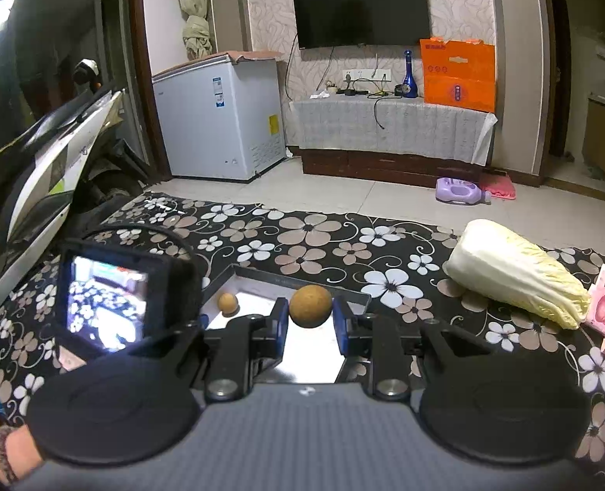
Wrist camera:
What's the distance to the point at (176, 72) from the camera position?

1.60 m

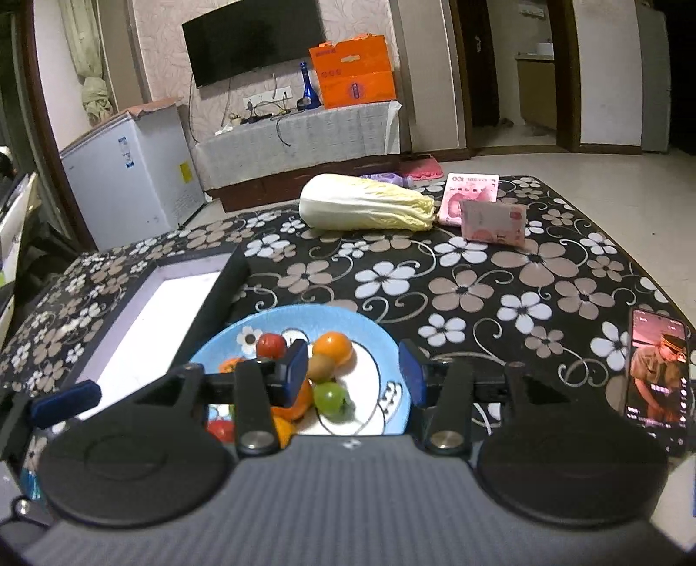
What's the distance to the point at (243, 177) from the camera position?

1.87 m

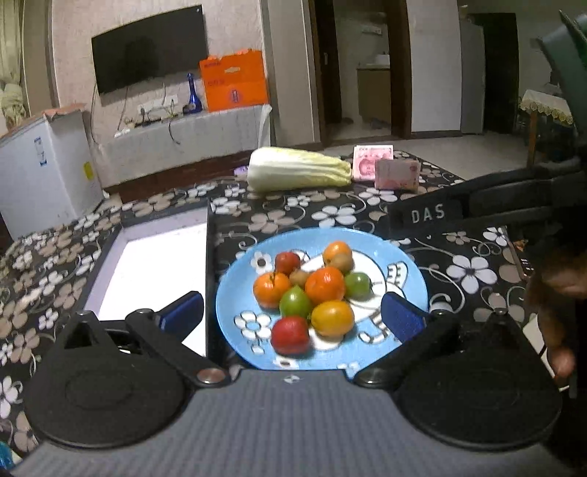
What's the distance to the point at (236, 184) from the camera position?

0.60 m

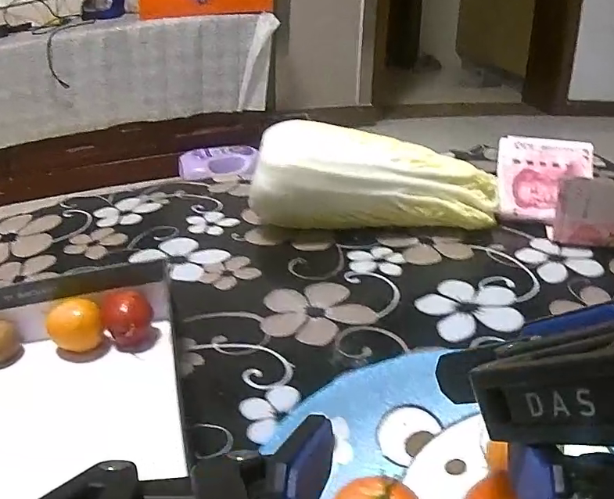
What's the distance to the point at (393, 350) from the camera position?

0.34 m

